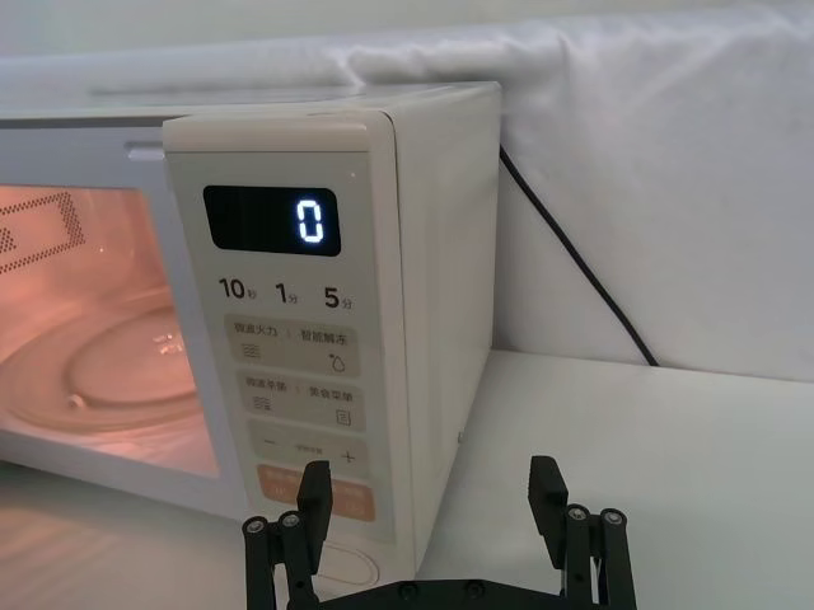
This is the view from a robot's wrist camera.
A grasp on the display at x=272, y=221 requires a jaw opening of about 23 millimetres.
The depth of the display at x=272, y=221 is 173 millimetres.
